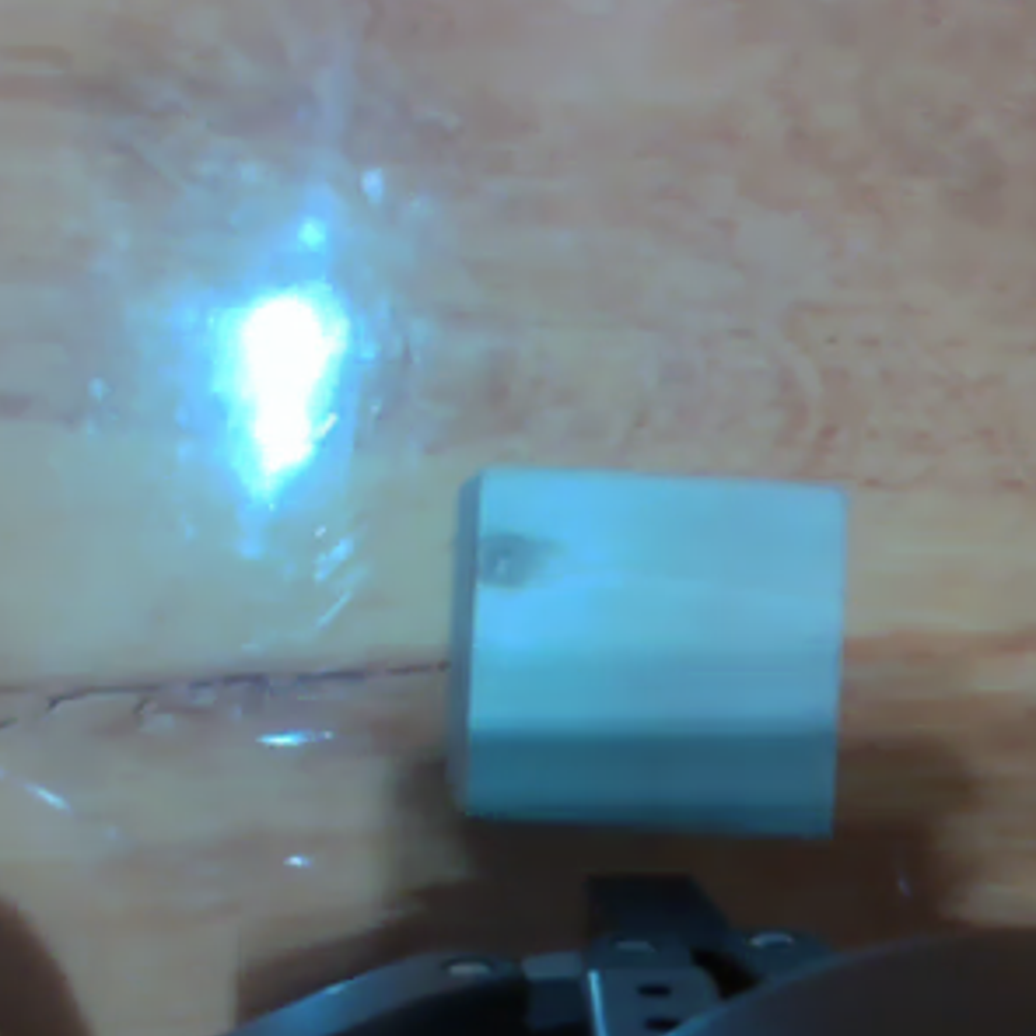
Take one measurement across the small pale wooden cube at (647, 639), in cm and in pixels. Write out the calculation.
Physical size ≈ 4.9 cm
Endpoints: (639, 823), (656, 476)
Size in pixels = √((656 − 639)² + (823 − 476)²) = 347 px
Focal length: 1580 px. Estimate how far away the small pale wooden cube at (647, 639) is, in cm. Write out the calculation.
Depth = focal length × physical size ÷ size in pixels = 1580 × 4.9 ÷ 347 = 22.3 cm
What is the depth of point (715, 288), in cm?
26.4
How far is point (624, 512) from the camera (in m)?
0.223
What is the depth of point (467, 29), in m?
0.264
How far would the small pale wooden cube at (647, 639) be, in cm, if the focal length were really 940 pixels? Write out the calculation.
Depth = focal length × physical size ÷ size in pixels = 940 × 4.9 ÷ 347 = 13.3 cm
